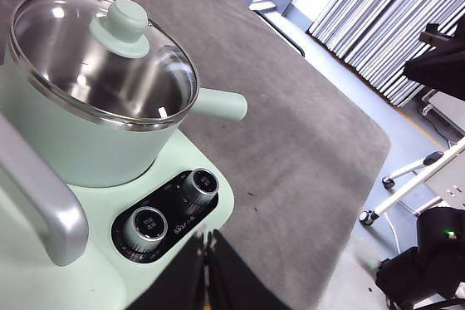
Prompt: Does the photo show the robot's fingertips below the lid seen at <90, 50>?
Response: Yes

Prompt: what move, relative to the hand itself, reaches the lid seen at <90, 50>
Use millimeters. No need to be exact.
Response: Left by 94 millimetres, then up by 42 millimetres, then forward by 207 millimetres

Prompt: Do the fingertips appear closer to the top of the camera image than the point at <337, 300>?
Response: Yes

